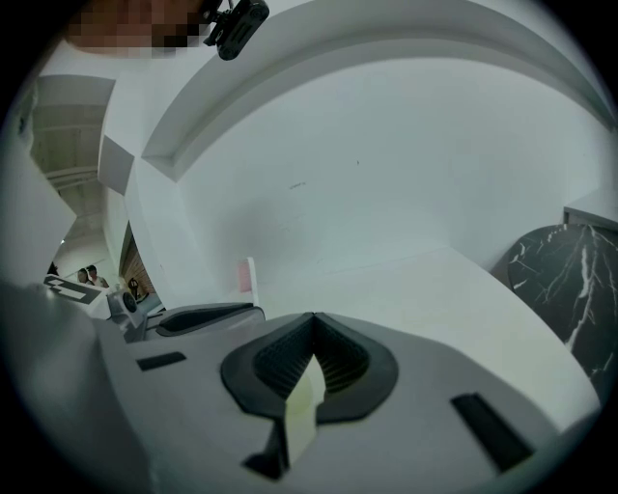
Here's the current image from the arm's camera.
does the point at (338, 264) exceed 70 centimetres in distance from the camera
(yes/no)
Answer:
No
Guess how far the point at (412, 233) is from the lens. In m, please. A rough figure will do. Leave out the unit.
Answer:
0.35
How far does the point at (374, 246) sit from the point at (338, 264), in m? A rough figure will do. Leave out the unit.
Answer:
0.12
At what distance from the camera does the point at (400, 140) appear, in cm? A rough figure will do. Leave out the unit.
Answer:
28
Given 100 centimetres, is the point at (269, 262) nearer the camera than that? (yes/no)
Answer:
Yes
